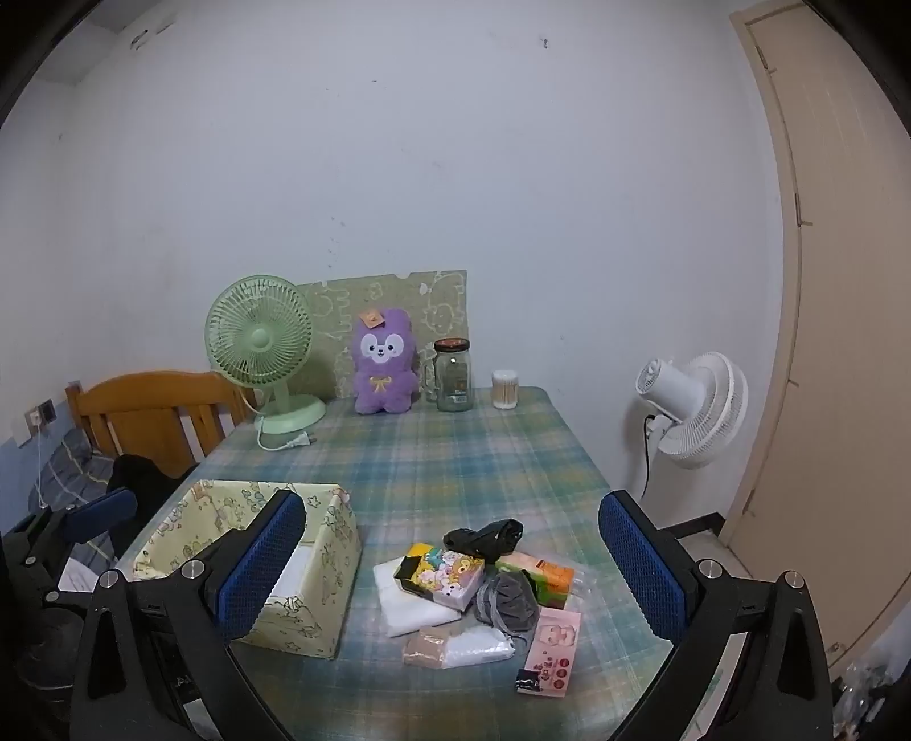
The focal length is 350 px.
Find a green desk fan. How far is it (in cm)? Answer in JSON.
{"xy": [257, 325], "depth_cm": 55.6}
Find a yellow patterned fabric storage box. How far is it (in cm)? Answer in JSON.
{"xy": [302, 618], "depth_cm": 20.9}
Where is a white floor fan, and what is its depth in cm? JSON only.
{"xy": [697, 399], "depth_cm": 65.9}
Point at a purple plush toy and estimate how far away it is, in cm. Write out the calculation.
Position in the image: (384, 351)
Endpoints: (382, 310), (387, 412)
Span in the image = sqrt((387 - 382)^2 + (412 - 310)^2) = 102 px
Actual span ≈ 22.5 cm
Depth = focal length * actual span / span in the image = 350 * 22.5 / 102 = 77.2 cm
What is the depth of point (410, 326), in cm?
76.2
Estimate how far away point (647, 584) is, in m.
0.072
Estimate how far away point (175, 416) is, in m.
0.808
